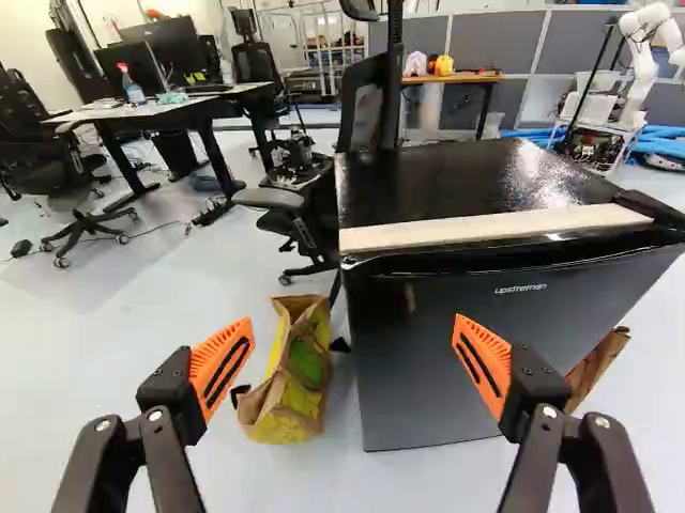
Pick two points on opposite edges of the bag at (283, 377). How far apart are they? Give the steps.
Actual size ≈ 47.2 cm
Edge pixels: (272, 443), (298, 295)
Size in pixels = sqrt((298 - 272)^2 + (443 - 295)^2) = 150 px
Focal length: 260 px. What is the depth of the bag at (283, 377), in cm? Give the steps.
Distance = focal length * actual size / size in pixels = 260 * 47.2 / 150 = 81.8 cm
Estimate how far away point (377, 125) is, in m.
0.79
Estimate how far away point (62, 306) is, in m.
1.40
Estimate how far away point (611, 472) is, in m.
0.08
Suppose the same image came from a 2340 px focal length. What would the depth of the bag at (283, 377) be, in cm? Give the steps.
Distance = focal length * actual size / size in pixels = 2340 * 47.2 / 150 = 736.3 cm
